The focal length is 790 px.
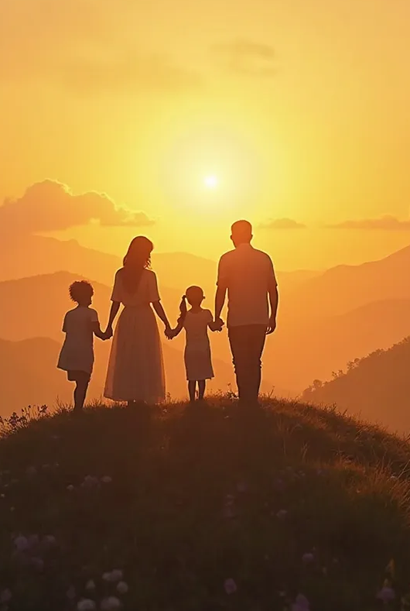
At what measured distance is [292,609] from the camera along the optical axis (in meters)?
6.21

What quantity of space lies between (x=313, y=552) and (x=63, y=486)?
344 cm

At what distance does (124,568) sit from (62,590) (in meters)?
0.59

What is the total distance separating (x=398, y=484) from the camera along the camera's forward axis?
9873mm

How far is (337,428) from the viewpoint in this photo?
14406 millimetres

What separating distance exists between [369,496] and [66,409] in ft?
23.5

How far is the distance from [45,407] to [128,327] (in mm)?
2104

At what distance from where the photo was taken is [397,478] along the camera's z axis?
10187 mm

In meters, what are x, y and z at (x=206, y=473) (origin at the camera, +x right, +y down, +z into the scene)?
(0.01, 1.99, 9.44)

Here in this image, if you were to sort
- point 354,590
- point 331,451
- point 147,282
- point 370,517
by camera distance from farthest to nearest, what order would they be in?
point 147,282, point 331,451, point 370,517, point 354,590

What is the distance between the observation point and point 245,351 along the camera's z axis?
1405 cm

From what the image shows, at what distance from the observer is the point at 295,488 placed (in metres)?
8.86

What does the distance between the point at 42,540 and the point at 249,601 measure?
2.13 metres

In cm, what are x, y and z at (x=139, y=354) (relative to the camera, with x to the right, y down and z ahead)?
(-118, 88, 1433)

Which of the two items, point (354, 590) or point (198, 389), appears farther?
point (198, 389)

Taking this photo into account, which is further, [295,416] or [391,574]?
[295,416]

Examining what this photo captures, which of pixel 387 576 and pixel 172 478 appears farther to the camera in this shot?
pixel 172 478

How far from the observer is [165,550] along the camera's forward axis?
7338 mm

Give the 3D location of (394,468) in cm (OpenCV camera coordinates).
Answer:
(304, 261, 1290)

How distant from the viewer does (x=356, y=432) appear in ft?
47.6

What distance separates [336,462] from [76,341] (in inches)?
245

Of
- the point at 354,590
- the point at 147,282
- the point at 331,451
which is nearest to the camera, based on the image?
the point at 354,590

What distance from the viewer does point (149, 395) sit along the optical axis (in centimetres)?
1425
